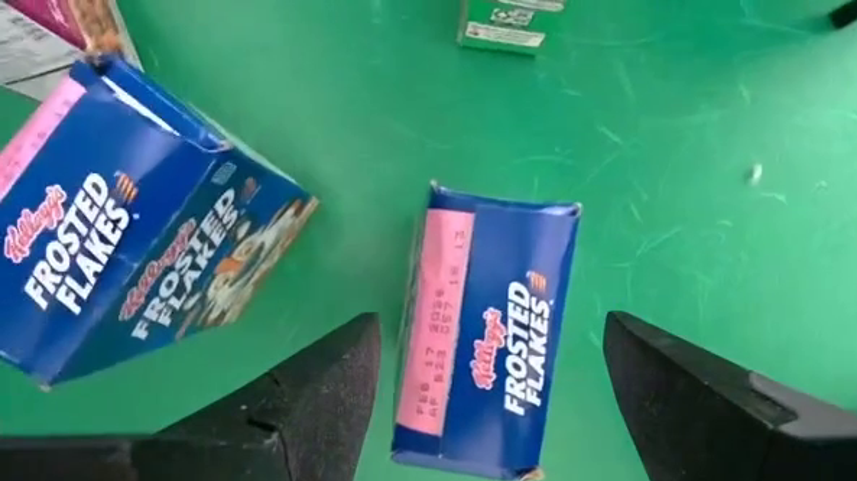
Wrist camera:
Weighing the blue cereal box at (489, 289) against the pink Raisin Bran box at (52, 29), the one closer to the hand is the blue cereal box.
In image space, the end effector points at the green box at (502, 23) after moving up.
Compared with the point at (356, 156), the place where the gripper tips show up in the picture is lower.
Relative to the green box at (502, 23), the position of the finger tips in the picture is lower.
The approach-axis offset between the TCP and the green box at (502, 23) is 14.2 centimeters.
